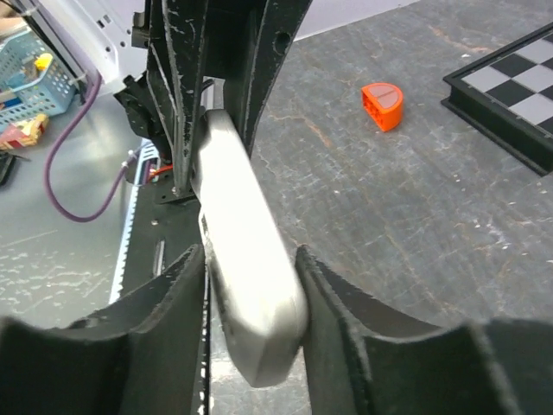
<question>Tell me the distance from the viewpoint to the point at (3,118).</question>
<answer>0.737 metres</answer>
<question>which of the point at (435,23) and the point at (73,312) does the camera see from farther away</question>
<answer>the point at (435,23)</answer>
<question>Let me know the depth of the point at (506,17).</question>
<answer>0.566 metres</answer>
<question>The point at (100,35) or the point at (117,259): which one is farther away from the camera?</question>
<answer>the point at (117,259)</answer>
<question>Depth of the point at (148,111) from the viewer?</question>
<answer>0.449 metres</answer>
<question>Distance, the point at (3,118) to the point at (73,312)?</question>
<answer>0.536 metres</answer>
